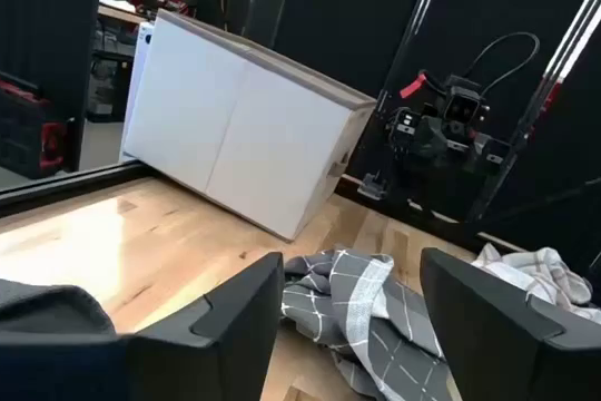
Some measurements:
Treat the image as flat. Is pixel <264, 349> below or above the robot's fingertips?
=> below
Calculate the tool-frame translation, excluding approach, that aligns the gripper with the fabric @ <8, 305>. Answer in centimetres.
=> left: 21.8 cm; down: 8.7 cm
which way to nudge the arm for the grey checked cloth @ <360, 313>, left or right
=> right
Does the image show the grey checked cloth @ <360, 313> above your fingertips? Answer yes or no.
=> no
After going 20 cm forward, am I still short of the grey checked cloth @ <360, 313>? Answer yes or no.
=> no
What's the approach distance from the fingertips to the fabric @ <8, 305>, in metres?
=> 0.100 m
